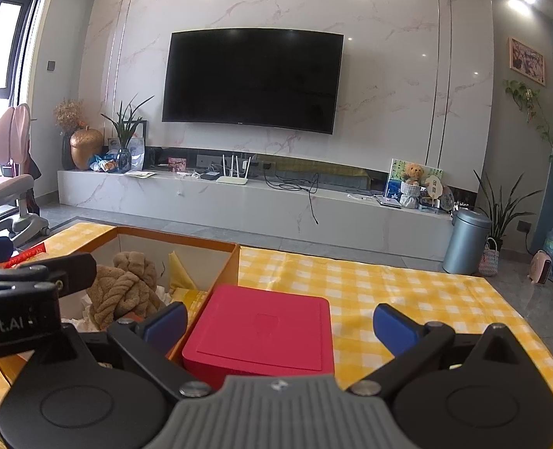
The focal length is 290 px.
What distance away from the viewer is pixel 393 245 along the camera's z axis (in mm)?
1657

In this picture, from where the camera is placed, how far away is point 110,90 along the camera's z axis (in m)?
1.872

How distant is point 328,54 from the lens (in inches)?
59.50

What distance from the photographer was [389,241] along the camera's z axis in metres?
1.654

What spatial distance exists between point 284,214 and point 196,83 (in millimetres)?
1031

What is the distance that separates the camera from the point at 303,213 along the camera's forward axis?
169.0 cm

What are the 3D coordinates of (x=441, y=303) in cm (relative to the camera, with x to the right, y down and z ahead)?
(31.5, 14.8, 47.8)

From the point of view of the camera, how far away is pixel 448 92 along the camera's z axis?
1.533 metres

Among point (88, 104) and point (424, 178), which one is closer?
point (424, 178)

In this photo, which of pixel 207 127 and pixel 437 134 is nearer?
pixel 437 134

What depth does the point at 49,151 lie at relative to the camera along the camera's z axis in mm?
1892

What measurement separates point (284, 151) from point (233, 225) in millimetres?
575

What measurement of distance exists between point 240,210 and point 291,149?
0.515 meters

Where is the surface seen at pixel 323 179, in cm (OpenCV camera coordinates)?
(30.5, -29.2, 186.0)

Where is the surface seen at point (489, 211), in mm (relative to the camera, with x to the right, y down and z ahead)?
(1550, -115, 1707)

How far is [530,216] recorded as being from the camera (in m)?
1.662

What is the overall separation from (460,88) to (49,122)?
3.175m

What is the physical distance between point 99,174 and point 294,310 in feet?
6.912

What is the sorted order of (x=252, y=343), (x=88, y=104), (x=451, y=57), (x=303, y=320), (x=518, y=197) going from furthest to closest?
(x=88, y=104)
(x=518, y=197)
(x=451, y=57)
(x=303, y=320)
(x=252, y=343)

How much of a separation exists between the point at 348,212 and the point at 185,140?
3.955 ft

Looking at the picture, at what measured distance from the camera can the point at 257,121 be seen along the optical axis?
1.709 metres

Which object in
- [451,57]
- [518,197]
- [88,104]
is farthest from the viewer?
[88,104]
